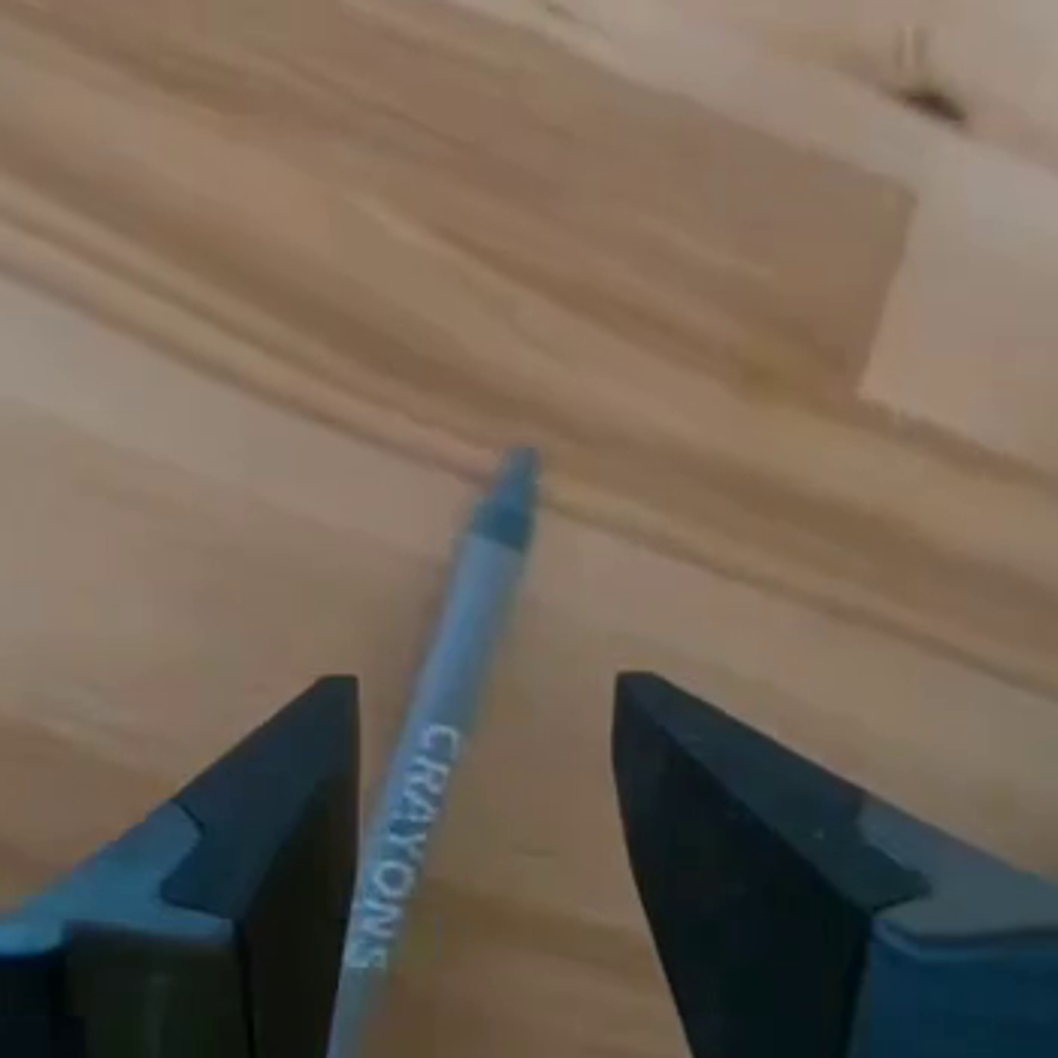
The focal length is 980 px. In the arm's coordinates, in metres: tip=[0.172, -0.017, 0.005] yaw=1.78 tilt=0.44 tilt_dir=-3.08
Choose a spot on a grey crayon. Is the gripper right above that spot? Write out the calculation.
Grey crayon: at (436, 730)
Going straight down, the gripper lands at: (473, 695)
Error right in the image ≈ -0.005 m
Error up in the image ≈ -0.004 m
Image right, in the arm's axes = (cos(yaw), sin(yaw)) = (cos(1.78), sin(1.78)) = (-0.208, 0.978)
Image up, in the arm's axes = (-sin(yaw), cos(yaw)) = (-0.978, -0.208)
Move = error right × image right + error up × image up = -0.005 × (-0.208, 0.978) + (-0.004) × (-0.978, -0.208) = (0.005, -0.004) m
New position = tip + move = (0.172, -0.017) + (0.005, -0.004) = (0.177, -0.021) m
Distance to move = √(0.005² + (-0.004)²) = 0.006 m
Lined up (within 0.02 m)? 0.006 < 0.02, so yes
